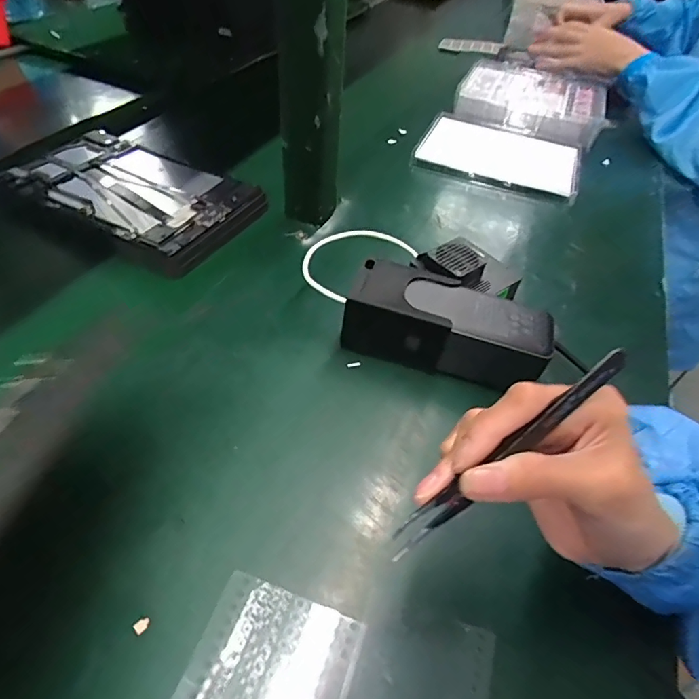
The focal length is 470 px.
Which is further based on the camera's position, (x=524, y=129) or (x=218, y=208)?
(x=524, y=129)

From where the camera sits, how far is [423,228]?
0.543 metres

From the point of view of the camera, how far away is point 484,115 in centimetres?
70.4

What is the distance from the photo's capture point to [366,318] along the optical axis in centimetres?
36.3

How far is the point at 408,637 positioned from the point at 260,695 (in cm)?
8.0

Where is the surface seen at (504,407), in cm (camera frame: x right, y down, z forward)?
(6.1, 2.3, 18.7)

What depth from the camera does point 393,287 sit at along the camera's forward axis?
0.369m

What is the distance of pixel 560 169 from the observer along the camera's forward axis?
0.719 m

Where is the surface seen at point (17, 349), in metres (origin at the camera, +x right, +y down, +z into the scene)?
(-0.263, 0.000, 0.377)

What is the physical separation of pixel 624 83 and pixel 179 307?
28.62 inches

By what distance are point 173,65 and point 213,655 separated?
2.694ft

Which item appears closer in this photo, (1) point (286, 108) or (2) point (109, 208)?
(1) point (286, 108)

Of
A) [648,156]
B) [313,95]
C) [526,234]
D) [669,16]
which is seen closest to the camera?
[313,95]

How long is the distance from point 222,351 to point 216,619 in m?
0.191

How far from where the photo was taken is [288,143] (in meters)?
0.448

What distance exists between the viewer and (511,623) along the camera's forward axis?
0.903ft

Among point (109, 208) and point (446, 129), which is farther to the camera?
point (446, 129)

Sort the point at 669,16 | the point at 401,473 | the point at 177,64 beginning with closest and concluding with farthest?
the point at 401,473 → the point at 177,64 → the point at 669,16

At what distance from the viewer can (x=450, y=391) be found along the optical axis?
0.389 m

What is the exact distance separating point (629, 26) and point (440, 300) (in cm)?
95.4

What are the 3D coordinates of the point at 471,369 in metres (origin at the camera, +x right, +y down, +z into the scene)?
(0.096, 0.016, 0.373)

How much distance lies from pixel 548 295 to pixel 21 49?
934 millimetres

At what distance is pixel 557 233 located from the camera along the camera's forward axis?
0.535 m
